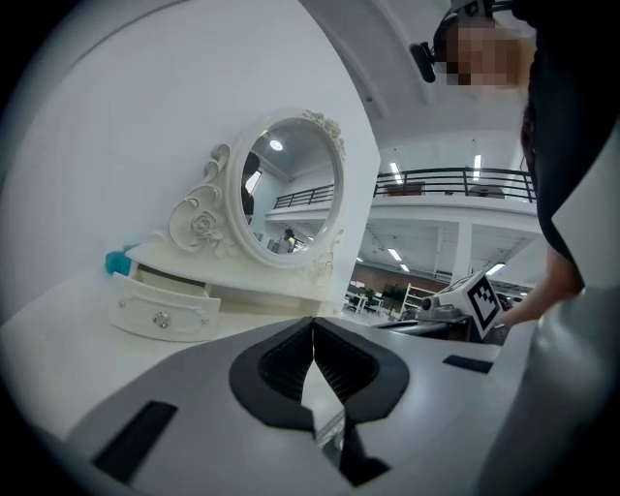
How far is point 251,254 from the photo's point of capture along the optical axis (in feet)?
1.42

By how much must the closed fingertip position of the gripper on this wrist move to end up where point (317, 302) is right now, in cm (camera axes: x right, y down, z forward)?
(1.4, 16.2, 43.4)

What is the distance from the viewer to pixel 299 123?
495 millimetres

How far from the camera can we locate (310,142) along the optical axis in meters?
0.59

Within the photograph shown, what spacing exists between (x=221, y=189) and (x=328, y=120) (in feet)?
1.87

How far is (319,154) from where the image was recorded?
0.65m

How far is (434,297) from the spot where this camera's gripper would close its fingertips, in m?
0.18

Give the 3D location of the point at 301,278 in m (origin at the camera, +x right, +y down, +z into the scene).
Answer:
(-0.042, 0.133, 0.606)

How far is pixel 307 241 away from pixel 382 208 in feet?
10.56

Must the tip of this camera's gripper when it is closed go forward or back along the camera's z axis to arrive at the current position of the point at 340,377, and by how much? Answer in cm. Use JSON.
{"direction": "back", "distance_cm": 3.9}

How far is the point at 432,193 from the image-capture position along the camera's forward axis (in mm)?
2562

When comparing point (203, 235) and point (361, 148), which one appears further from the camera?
point (361, 148)

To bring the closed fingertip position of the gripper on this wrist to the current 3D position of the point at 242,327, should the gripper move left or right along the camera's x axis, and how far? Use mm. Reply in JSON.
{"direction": "left", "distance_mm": 162}

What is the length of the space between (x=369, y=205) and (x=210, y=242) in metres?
1.03

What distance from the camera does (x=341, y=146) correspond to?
0.64 m

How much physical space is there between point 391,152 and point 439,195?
7.784 feet

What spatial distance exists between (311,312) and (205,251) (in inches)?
16.78

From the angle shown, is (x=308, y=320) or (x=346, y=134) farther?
(x=346, y=134)

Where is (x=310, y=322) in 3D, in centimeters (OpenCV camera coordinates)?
(-0.1, 5.4, 9.8)

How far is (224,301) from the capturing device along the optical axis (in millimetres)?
375

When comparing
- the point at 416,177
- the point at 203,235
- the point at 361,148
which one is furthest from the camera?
the point at 416,177

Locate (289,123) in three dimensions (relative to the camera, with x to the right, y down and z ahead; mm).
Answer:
(-87, -479, 466)

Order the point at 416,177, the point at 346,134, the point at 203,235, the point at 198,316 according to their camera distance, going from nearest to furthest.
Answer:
1. the point at 198,316
2. the point at 203,235
3. the point at 346,134
4. the point at 416,177

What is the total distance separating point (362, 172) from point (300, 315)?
901mm

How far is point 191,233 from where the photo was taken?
313 millimetres

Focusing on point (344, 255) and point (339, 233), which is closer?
point (339, 233)

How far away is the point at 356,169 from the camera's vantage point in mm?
792
